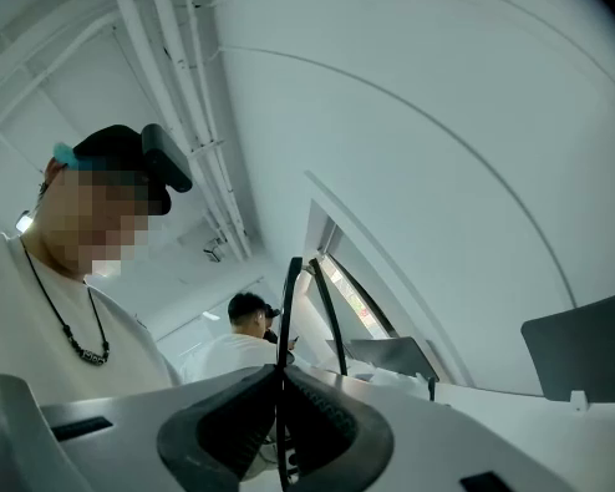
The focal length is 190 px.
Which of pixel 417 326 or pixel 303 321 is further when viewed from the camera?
pixel 303 321

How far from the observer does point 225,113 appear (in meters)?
1.33

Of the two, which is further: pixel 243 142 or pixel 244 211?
pixel 244 211

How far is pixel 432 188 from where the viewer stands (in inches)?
18.02

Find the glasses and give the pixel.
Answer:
(289, 312)

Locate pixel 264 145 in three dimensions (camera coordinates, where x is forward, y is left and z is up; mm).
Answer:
(1167, 265, 672)

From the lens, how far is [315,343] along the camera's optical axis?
2.27 m

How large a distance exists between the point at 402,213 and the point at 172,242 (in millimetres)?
2996

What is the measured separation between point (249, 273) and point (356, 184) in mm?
2302

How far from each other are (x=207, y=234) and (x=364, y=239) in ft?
8.52

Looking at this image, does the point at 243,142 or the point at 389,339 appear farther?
the point at 243,142

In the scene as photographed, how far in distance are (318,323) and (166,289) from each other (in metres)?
2.27

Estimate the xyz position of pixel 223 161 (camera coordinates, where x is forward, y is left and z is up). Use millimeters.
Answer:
(1494, 706, 759)

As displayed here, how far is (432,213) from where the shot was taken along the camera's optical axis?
0.49 metres

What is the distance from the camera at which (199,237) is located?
2.62 meters

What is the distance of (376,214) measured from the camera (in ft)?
2.25

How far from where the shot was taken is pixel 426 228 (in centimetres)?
52.8

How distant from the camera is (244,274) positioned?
103.62 inches
